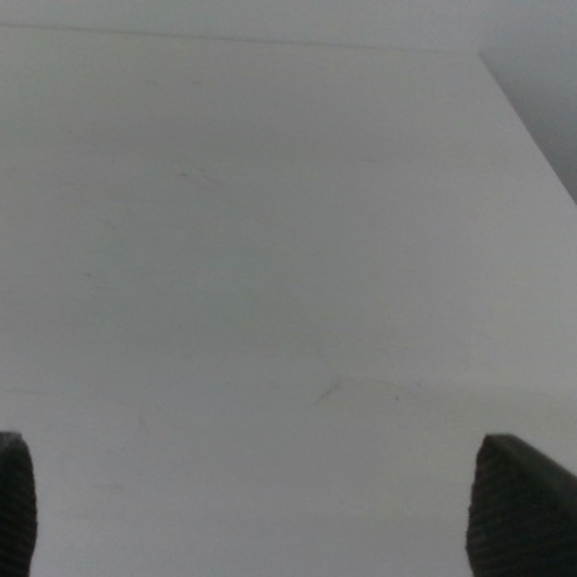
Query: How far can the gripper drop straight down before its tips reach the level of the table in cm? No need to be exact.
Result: 13
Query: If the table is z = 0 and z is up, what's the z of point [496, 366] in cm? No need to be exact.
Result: 0
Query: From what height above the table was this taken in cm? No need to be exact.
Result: 23
